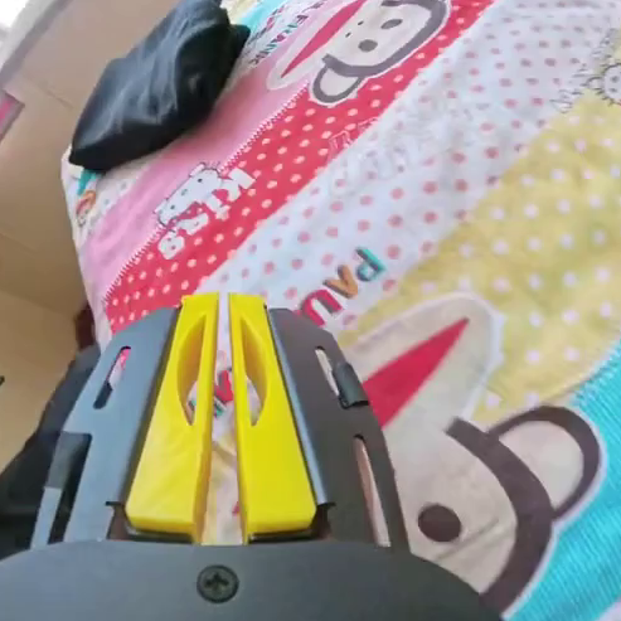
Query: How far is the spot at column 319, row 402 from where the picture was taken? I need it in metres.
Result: Roughly 0.08 m.
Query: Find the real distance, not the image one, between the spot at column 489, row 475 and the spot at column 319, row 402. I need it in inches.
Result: approx 5 in
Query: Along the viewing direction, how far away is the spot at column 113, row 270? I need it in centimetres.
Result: That's 34 cm.
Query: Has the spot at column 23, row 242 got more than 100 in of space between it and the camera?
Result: No
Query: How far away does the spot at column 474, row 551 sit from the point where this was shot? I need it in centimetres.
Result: 14 cm from the camera.
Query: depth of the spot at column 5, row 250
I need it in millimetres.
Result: I'd say 1009 mm.
